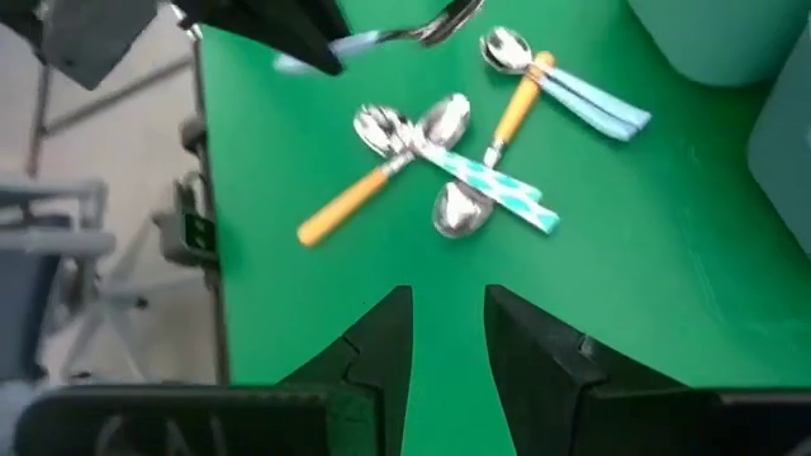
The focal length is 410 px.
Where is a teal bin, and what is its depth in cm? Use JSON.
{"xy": [725, 39], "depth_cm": 26.1}
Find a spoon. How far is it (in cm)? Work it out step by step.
Pixel: (617, 119)
Edge pixels: (484, 38), (637, 130)
Size in pixels = √((637 - 484)² + (130 - 38)²) = 179 px
Real size ≈ 15.1 cm
Distance from the camera = focal length × real size / size in pixels = 410 × 15.1 / 179 = 34.6 cm
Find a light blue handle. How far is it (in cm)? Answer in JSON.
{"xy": [352, 44], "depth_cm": 21.7}
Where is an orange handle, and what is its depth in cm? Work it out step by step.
Pixel: (347, 202)
Edge pixels: (299, 241), (385, 172)
Size in pixels = √((385 - 299)² + (241 - 172)²) = 110 px
Real size ≈ 10.0 cm
Distance from the camera = focal length × real size / size in pixels = 410 × 10.0 / 110 = 37.3 cm
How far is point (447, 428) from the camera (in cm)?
29.1
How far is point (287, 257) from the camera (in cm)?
37.7
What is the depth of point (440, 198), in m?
0.332
